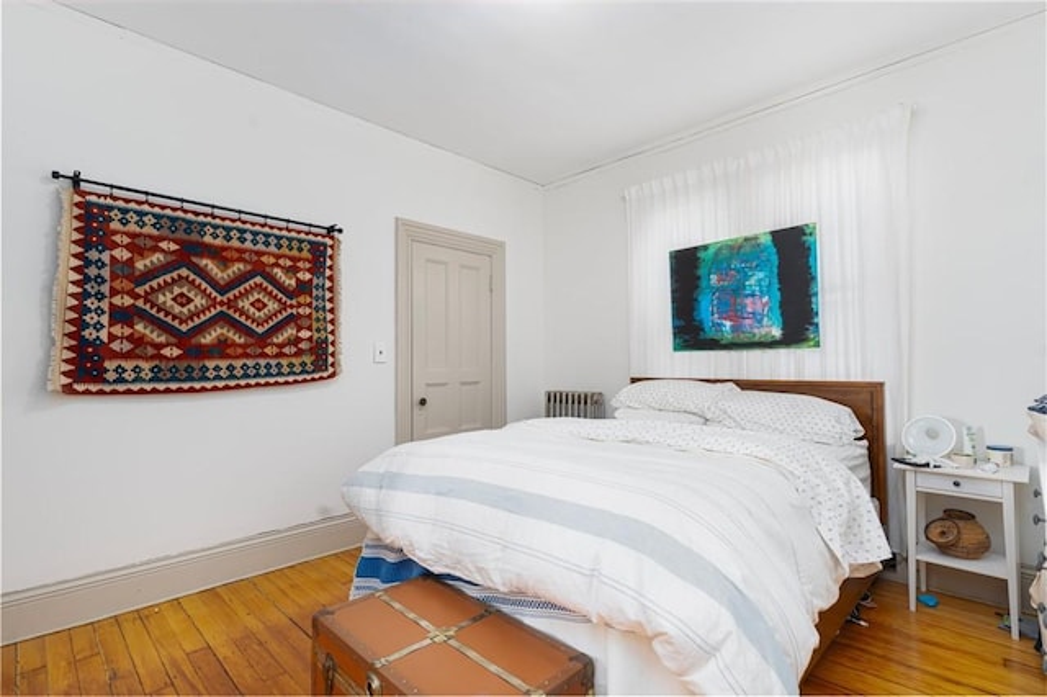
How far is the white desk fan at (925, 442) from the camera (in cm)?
239.1
